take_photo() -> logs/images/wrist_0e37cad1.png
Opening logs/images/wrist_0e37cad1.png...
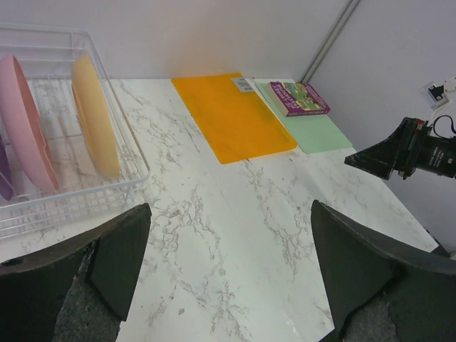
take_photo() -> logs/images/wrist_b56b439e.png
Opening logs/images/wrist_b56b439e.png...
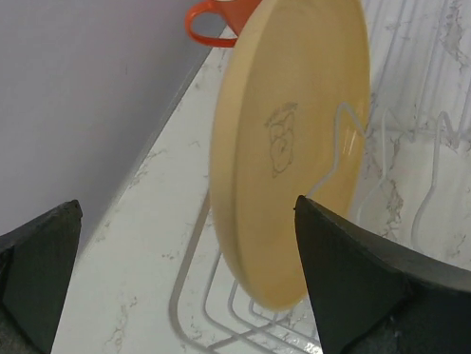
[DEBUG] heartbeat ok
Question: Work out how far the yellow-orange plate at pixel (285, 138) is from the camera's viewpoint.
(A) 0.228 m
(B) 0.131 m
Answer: (A)

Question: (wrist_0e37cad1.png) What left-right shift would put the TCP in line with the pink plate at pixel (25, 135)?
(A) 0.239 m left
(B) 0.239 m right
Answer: (A)

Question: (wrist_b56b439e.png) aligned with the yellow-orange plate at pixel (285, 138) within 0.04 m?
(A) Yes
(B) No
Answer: (B)

